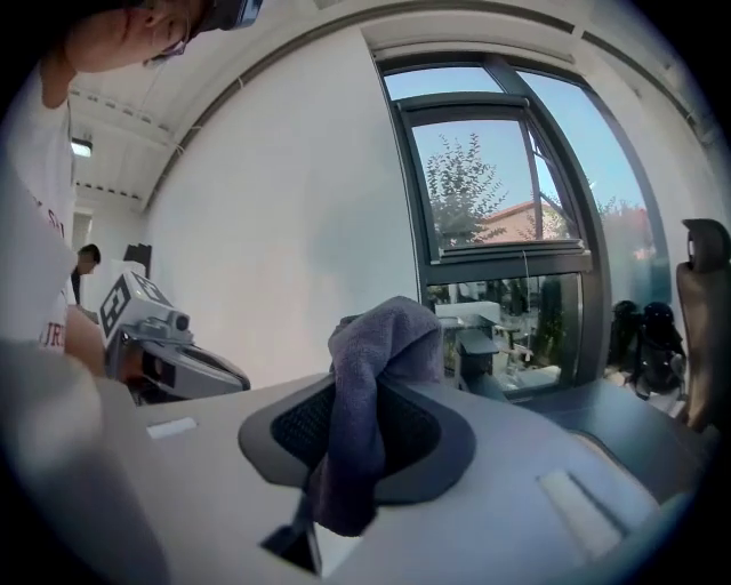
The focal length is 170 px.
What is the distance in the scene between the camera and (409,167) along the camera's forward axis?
0.586 metres

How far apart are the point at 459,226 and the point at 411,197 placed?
236 millimetres

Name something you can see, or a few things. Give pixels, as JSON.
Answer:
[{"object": "tall dark-framed window", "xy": [504, 194]}]

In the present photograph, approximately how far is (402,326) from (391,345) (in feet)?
0.042

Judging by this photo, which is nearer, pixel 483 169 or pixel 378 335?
pixel 378 335

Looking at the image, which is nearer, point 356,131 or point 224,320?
point 356,131

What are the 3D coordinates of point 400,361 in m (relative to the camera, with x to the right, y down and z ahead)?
(0.022, 0.041, 0.094)

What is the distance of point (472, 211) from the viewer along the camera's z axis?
0.610 meters

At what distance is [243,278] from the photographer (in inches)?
21.12

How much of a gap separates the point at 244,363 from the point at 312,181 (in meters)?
0.664

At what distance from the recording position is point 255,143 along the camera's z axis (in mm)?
557

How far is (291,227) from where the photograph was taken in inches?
18.12

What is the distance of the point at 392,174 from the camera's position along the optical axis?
357mm

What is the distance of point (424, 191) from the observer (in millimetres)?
592

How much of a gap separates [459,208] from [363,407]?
0.787 meters

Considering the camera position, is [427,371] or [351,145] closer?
[427,371]

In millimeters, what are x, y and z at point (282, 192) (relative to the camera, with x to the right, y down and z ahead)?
(-253, -312, 479)

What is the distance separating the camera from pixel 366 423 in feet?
0.270
